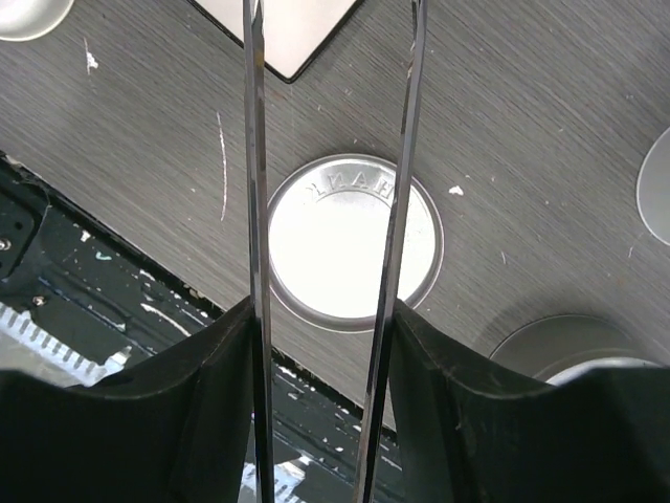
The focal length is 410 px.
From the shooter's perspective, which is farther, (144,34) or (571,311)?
(571,311)

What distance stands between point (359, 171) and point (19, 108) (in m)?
0.258

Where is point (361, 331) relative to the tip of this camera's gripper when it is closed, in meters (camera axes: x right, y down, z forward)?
(0.029, 0.044, 0.187)

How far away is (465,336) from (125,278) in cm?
28.4

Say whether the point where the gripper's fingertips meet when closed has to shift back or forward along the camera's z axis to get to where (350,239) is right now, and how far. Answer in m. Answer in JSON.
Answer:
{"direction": "forward", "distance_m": 0.168}

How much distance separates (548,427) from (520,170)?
0.290m

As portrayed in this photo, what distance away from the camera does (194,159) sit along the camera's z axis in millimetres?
307

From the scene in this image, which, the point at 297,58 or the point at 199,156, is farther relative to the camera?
the point at 199,156

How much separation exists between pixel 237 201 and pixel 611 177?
0.277m

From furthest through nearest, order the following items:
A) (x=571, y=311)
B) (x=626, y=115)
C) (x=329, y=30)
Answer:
(x=571, y=311), (x=626, y=115), (x=329, y=30)

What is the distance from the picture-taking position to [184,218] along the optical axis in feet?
1.053

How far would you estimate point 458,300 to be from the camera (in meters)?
0.328

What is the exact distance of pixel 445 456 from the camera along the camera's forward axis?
0.069 metres

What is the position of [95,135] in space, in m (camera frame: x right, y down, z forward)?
(-0.175, -0.090, 0.306)

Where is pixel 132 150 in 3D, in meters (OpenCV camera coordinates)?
(-0.148, -0.080, 0.308)

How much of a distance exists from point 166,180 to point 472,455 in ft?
0.997

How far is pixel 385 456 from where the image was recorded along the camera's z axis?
0.374 meters

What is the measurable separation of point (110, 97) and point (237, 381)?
0.279 metres

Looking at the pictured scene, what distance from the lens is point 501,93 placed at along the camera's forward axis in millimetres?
283

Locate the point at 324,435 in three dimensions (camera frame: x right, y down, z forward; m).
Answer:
(-0.005, 0.162, 0.371)

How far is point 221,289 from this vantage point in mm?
337

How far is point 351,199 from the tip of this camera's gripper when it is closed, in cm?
17.1

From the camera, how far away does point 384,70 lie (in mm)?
283

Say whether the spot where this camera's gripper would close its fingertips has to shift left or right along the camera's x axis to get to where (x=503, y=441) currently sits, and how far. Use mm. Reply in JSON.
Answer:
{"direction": "right", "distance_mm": 25}

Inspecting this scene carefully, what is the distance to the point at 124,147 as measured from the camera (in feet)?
1.008

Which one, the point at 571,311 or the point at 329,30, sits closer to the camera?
the point at 329,30

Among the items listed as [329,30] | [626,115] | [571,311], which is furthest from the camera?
[571,311]
